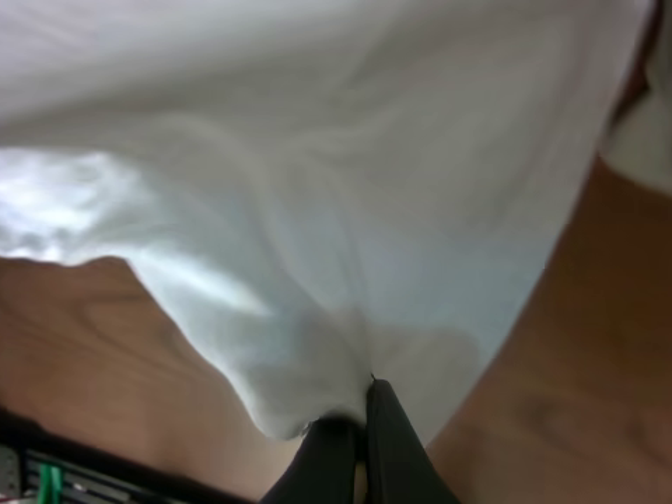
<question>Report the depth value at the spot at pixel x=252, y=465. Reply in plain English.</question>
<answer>From where the picture was taken, the spot at pixel x=252, y=465 is about 17.6 inches away.</answer>
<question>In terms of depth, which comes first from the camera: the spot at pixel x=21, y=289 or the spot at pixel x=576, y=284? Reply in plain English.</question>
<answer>From the camera's viewpoint, the closer of the spot at pixel x=21, y=289 and the spot at pixel x=576, y=284 is the spot at pixel x=576, y=284.</answer>
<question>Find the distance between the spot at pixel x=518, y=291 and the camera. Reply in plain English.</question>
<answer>Relative to the camera, the spot at pixel x=518, y=291 sits at a depth of 12.9 inches.</answer>
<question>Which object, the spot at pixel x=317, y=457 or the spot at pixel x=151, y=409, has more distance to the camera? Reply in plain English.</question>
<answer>In terms of distance to the camera, between the spot at pixel x=317, y=457 and the spot at pixel x=151, y=409 the larger belongs to the spot at pixel x=151, y=409.</answer>
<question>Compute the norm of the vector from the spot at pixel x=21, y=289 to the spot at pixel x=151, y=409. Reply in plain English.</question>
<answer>Measured point to point, the spot at pixel x=21, y=289 and the spot at pixel x=151, y=409 are 7.0 inches apart.</answer>
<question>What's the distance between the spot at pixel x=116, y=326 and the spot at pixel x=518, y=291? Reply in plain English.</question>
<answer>The distance from the spot at pixel x=116, y=326 to the spot at pixel x=518, y=291 is 14.4 inches.</answer>
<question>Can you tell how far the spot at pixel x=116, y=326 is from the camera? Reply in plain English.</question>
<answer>Relative to the camera, the spot at pixel x=116, y=326 sits at a depth of 17.6 inches.</answer>
